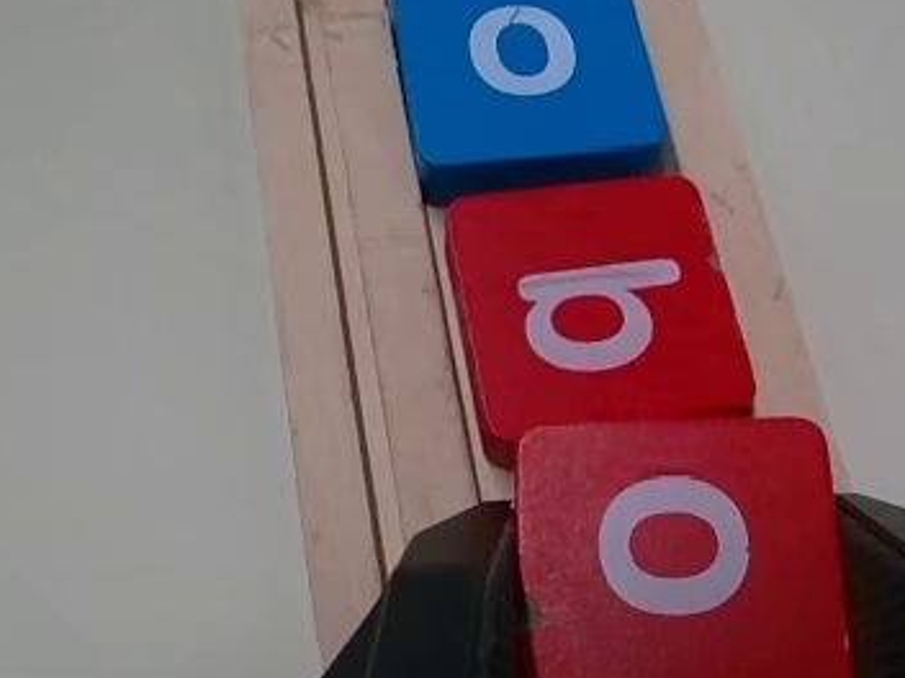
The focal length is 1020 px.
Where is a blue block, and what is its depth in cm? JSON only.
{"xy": [530, 88], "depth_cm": 12.5}
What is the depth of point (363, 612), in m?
0.11
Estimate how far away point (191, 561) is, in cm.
11.5
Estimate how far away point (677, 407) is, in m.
0.11
